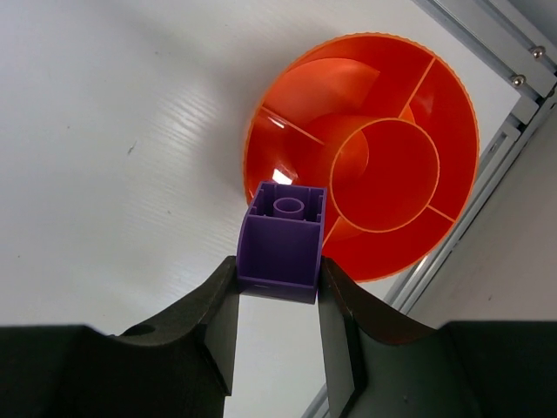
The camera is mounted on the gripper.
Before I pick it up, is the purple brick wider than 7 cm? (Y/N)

N

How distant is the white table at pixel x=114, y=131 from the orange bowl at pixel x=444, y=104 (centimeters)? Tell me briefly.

Somewhere around 23.9 cm.

